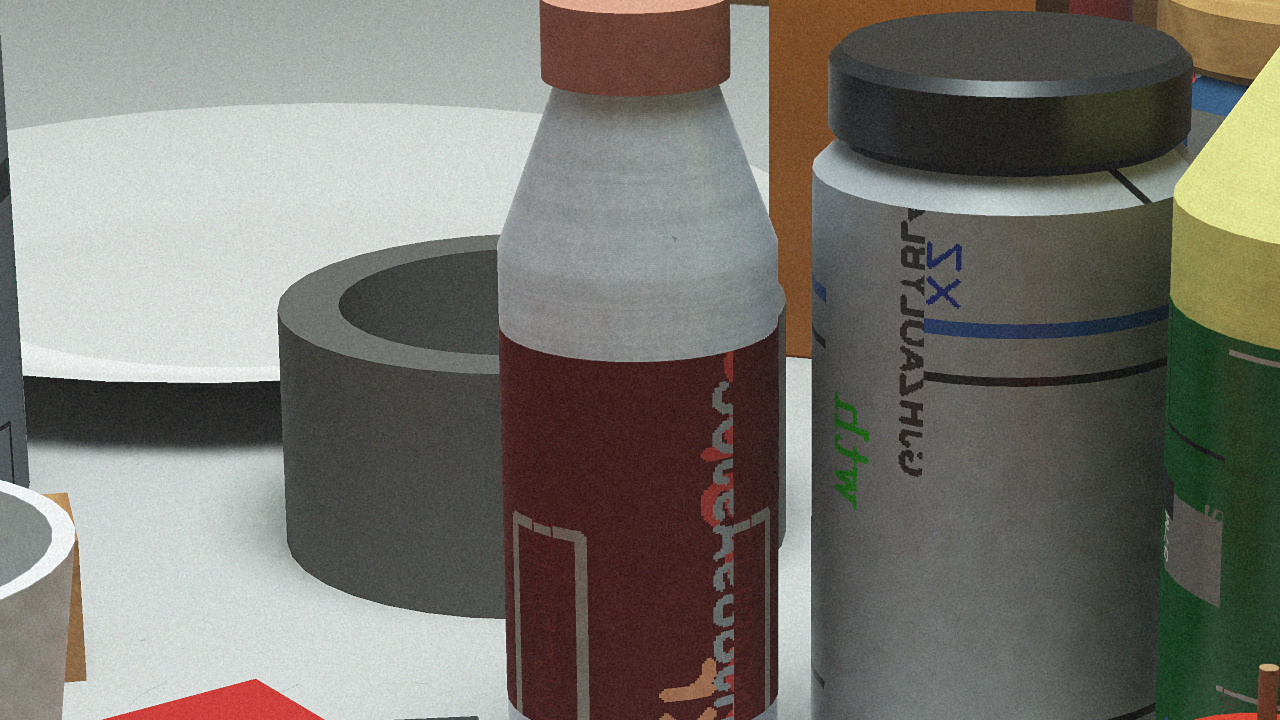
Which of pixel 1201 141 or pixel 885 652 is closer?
pixel 885 652

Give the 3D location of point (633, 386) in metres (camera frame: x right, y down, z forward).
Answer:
(-0.001, 0.004, 0.558)

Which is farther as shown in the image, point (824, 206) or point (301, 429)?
point (301, 429)

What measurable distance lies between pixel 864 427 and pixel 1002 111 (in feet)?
0.189

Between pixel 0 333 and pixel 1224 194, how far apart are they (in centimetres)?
28.1

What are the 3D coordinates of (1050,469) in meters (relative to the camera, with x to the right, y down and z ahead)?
(0.064, 0.017, 0.560)

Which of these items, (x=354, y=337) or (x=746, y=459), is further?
(x=354, y=337)

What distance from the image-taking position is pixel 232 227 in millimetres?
928

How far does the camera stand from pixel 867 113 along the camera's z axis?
0.559m

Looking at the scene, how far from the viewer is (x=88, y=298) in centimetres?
86.5

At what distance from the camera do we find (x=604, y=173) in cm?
55.4

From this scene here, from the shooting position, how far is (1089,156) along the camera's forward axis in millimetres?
549

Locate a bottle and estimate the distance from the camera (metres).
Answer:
(639, 381), 0.557 metres

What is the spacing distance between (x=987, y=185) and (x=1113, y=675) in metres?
0.084

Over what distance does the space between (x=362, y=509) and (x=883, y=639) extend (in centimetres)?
13.5

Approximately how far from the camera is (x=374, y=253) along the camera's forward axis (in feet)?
2.413

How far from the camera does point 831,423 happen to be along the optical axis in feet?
1.896

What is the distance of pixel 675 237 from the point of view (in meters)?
0.554
